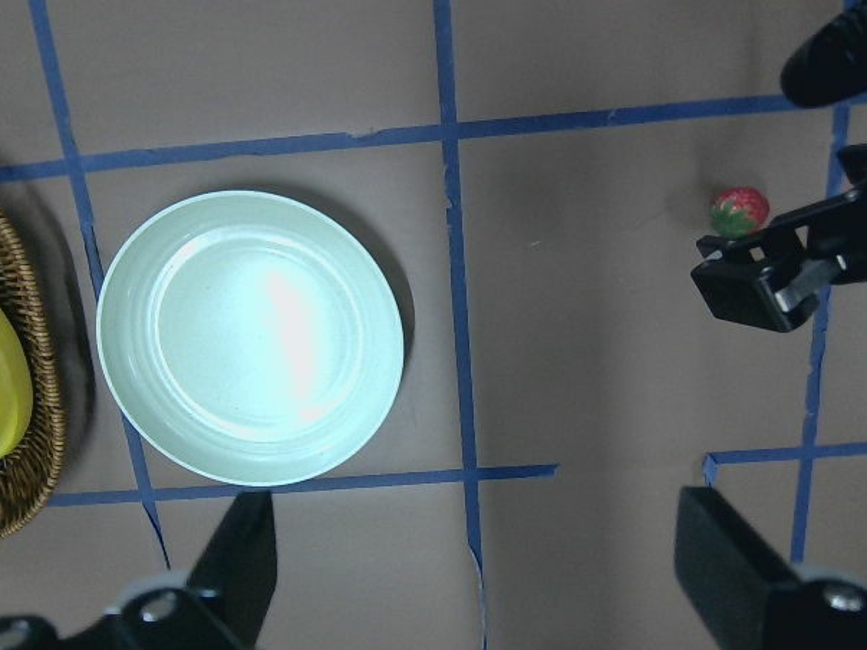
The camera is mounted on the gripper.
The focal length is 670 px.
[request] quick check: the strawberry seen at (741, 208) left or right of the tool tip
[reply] right
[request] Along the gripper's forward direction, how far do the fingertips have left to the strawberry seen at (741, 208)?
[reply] approx. 262 millimeters
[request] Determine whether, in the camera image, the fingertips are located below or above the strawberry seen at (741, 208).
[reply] below
